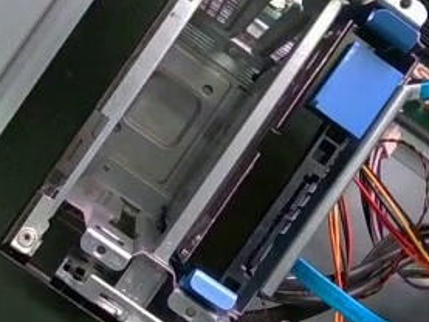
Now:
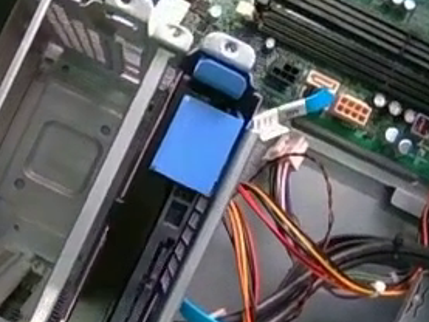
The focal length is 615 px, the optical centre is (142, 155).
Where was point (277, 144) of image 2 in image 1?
hidden
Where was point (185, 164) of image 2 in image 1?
[343, 106]
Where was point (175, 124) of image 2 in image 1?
[342, 66]
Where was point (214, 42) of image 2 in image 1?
out of view
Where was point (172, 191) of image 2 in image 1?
[325, 130]
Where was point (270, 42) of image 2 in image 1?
hidden
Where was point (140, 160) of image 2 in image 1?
[299, 96]
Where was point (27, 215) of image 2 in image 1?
[118, 159]
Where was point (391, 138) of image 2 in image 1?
out of view
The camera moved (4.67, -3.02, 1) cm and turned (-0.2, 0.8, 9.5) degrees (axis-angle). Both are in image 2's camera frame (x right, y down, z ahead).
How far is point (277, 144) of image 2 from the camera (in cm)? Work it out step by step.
Same point in image 1: hidden, so can't triangulate
Estimated depth ~ 33.4 cm
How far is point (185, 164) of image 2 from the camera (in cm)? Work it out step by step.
Same point in image 1: (343, 106)
Lens distortion: small
Corrected for the turn = (343, 106) rotated by (0.2, -0.8, -9.5) degrees = (323, 72)
Shift in x = 323 - 185 = 138 px
Pixels from centre = 323 - 142 = 181 px
Depth = (focal length * move right - pixels from centre * move ahead) / shift = (615 * 4.67 - 181 * 1) / 138 = (2872.05 - 181) / 138 = 2691.05 / 138 = 19.5 cm
